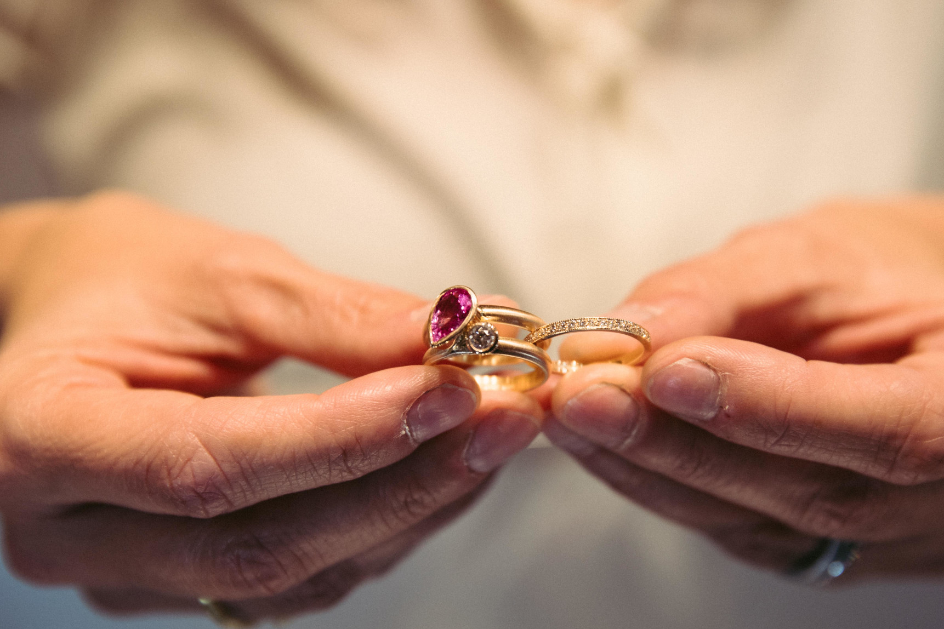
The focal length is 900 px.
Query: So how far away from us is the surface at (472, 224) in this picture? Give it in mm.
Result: Somewhere near 209 millimetres.
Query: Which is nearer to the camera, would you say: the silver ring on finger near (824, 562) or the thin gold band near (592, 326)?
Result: I'd say the thin gold band.
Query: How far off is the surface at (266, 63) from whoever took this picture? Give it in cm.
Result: Roughly 20.4 centimetres.
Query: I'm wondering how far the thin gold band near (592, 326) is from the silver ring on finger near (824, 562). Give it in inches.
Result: Estimated: 2.8 inches.
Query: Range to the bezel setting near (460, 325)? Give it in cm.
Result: 12.5 centimetres, roughly.
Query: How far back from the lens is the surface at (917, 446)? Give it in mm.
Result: 131 millimetres.
